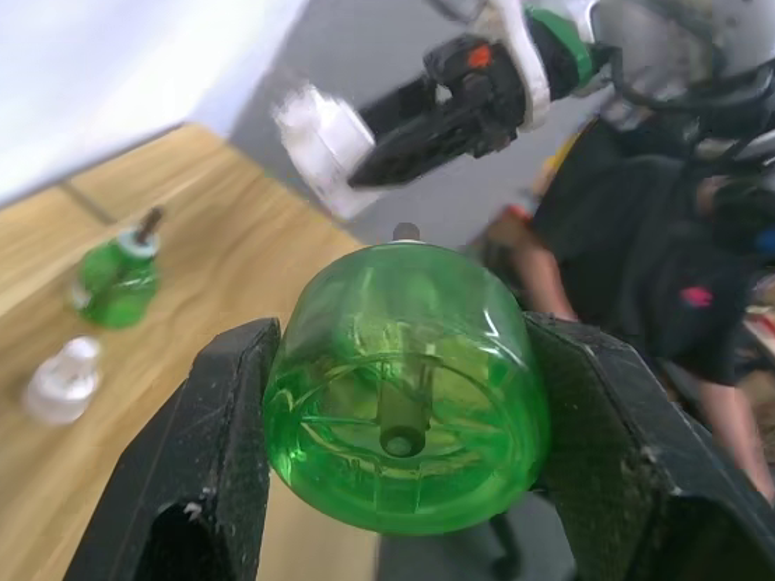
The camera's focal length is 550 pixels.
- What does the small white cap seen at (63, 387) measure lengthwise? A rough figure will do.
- Around 4 centimetres
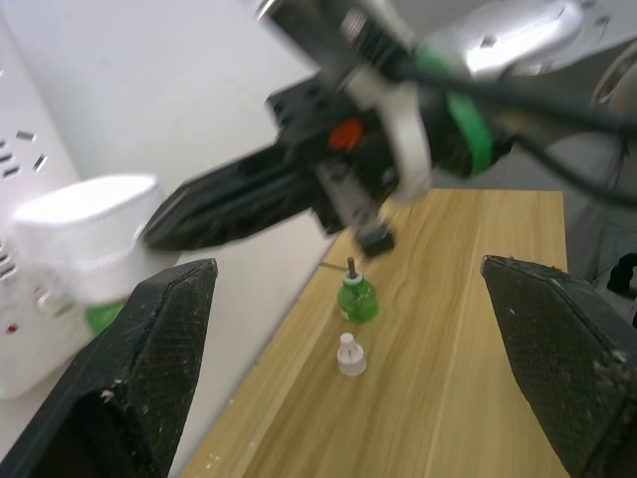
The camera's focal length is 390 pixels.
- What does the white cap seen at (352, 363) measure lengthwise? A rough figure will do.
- Around 4 centimetres
